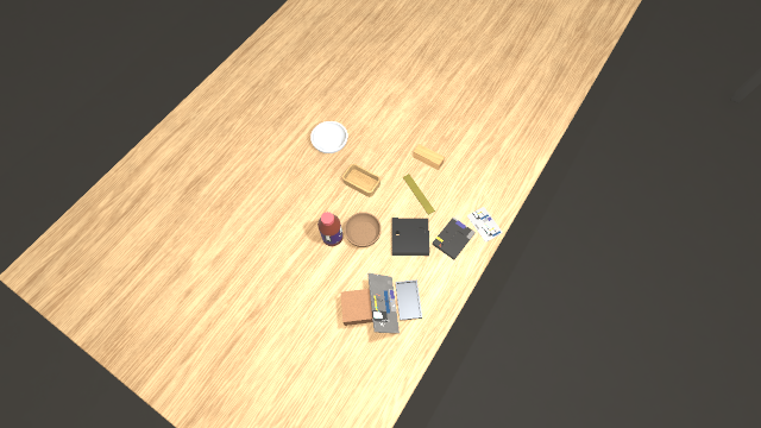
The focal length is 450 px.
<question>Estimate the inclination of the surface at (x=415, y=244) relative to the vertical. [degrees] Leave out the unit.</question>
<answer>90</answer>
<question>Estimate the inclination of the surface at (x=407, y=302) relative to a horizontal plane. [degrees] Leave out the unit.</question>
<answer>1</answer>
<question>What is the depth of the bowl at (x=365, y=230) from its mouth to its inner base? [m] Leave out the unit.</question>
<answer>0.026</answer>
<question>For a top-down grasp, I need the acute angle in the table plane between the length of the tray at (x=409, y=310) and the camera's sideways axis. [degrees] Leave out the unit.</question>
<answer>84</answer>
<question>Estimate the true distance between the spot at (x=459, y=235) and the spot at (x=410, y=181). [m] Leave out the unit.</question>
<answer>0.201</answer>
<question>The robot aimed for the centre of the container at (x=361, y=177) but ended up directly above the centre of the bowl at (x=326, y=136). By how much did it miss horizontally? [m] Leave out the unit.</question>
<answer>0.160</answer>
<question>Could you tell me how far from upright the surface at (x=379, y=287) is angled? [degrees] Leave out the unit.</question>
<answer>47</answer>
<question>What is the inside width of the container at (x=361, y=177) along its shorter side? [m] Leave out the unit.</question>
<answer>0.049</answer>
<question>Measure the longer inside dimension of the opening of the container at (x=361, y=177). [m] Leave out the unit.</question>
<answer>0.086</answer>
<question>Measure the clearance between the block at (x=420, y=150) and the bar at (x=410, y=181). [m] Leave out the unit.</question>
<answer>0.052</answer>
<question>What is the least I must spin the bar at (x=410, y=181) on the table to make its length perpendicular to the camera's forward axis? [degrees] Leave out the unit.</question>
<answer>60</answer>
